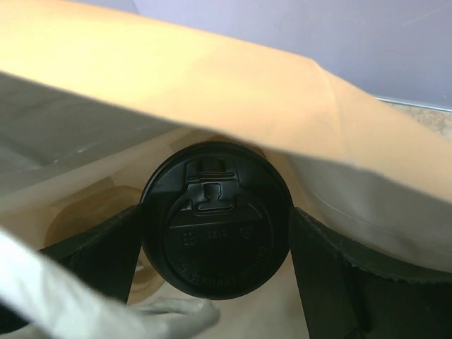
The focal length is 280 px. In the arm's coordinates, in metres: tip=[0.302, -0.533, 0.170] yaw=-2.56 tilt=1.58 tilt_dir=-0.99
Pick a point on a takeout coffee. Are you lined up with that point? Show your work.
Takeout coffee: at (215, 212)
Going straight down, the gripper lands at: (215, 217)
Offset right in the image ≈ 0.002 m
Offset up in the image ≈ -0.002 m
Image right, in the arm's axes = (cos(yaw), sin(yaw)) = (cos(-2.56), sin(-2.56)) = (-0.836, -0.549)
Image up, in the arm's axes = (-sin(yaw), cos(yaw)) = (0.549, -0.836)
Move = offset right × image right + offset up × image up = 0.002 × (-0.836, -0.549) + (-0.002) × (0.549, -0.836) = (-0.003, 0.001) m
New position = tip + move = (0.302, -0.533) + (-0.003, 0.001) = (0.299, -0.532) m
Distance to move = √((-0.003)² + 0.001²) = 0.003 m
Lined up (within 0.02 m)? 0.003 < 0.02, so yes
